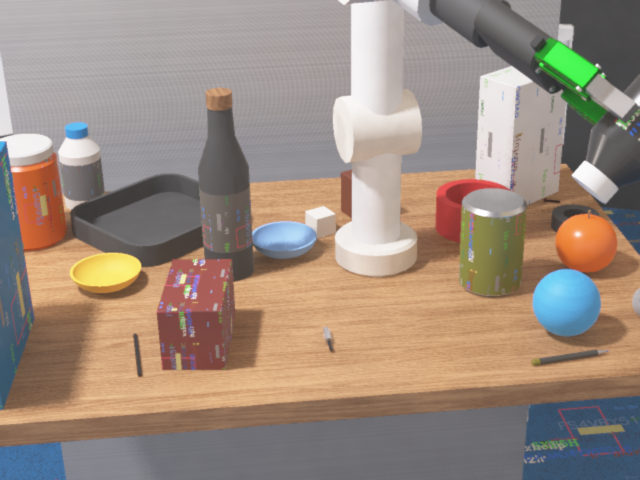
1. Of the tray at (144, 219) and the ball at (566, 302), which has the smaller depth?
The ball is the nearer one.
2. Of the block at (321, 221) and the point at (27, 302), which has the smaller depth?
The point at (27, 302) is the nearer one.
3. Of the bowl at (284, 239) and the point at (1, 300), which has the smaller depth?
The point at (1, 300) is the nearer one.
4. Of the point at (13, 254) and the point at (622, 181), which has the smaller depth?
The point at (622, 181) is the nearer one.
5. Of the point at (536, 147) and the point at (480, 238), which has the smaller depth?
The point at (480, 238) is the nearer one.
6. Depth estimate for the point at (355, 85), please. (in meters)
I'd estimate 1.25 meters.
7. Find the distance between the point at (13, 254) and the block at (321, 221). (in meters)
About 0.42 meters, straight-line.
